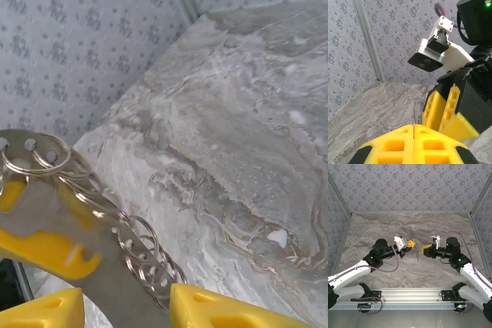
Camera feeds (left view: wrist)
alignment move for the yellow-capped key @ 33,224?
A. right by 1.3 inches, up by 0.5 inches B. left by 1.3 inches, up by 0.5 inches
B.

